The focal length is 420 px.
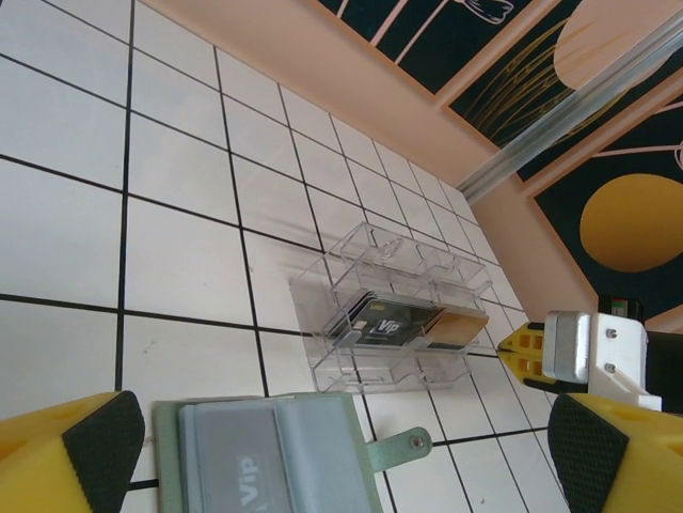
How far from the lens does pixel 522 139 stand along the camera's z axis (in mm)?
879

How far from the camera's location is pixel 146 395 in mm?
243

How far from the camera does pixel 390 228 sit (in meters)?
0.581

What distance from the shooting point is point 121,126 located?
0.347 m

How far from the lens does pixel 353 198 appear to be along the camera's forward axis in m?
0.558

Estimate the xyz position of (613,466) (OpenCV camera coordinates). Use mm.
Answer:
(48, 36, 73)

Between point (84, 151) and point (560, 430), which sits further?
point (84, 151)

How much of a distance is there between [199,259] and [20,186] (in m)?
0.120

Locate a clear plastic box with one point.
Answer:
[397, 280]

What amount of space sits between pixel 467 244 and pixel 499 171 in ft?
0.819

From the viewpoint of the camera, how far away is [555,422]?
0.300ft

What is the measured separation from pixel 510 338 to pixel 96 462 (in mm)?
330

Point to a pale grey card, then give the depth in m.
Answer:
(229,454), 0.245 m

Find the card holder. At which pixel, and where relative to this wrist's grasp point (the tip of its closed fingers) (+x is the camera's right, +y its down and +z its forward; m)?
(320, 470), offset (-0.014, 0.109, 0.190)

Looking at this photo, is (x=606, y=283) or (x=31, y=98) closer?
(x=31, y=98)

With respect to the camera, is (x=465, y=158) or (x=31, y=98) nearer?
(x=31, y=98)

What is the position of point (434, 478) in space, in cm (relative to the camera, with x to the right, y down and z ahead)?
(8.3, 19.0, 36.5)

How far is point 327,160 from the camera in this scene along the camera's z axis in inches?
22.40

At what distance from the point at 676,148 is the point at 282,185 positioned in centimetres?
68.7

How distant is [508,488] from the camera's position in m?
0.428
